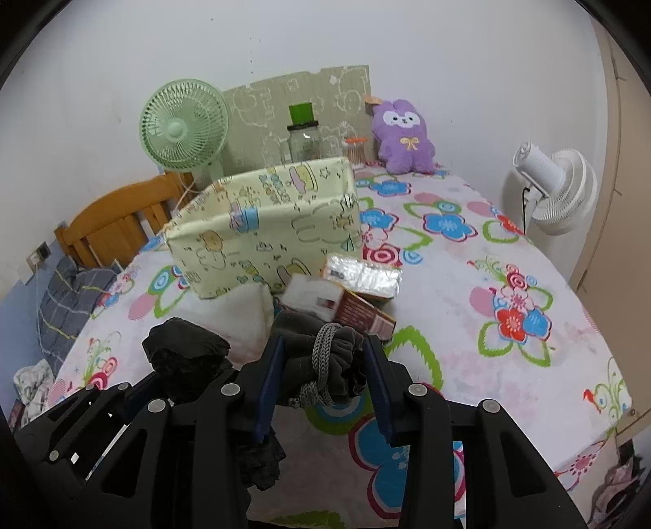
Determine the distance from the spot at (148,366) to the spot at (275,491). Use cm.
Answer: 18.2cm
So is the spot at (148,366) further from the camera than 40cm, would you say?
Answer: No
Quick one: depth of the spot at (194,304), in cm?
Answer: 27.0cm
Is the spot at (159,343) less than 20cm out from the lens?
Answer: Yes
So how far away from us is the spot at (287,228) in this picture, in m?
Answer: 0.207m
